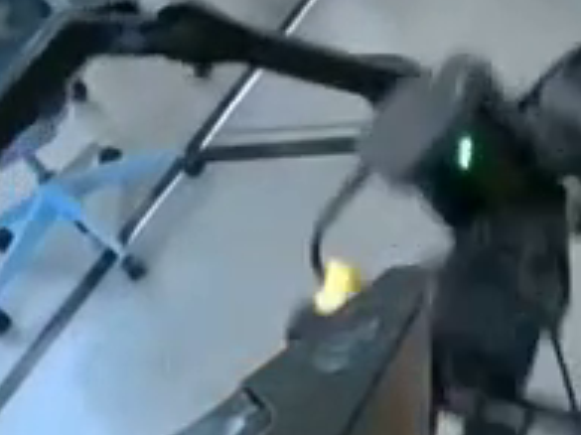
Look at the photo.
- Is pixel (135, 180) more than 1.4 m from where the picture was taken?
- yes
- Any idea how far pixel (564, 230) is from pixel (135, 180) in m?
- 2.68 m
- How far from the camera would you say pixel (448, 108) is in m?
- 0.48 m
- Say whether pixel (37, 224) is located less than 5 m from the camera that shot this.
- yes
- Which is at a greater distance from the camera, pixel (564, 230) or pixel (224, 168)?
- pixel (224, 168)
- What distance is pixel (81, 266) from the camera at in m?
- 2.92 m
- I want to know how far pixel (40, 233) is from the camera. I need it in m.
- 2.95 m
